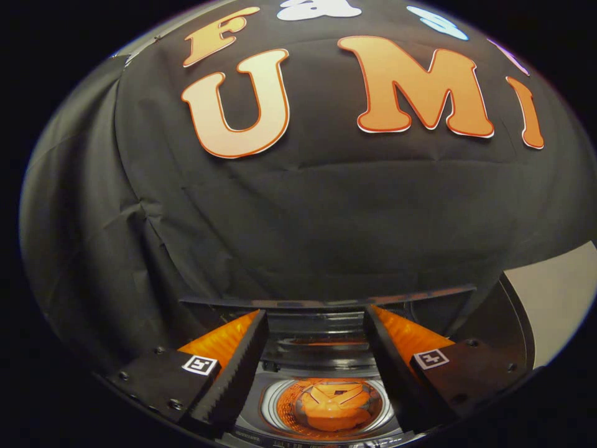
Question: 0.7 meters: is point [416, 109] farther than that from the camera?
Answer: No.

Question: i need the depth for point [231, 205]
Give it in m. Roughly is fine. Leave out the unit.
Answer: 0.56

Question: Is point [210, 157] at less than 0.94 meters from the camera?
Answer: Yes.

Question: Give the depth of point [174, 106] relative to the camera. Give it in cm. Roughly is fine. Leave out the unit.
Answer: 42

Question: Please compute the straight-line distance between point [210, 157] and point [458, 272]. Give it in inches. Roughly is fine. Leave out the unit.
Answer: 35

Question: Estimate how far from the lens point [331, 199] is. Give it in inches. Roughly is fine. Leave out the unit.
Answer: 19

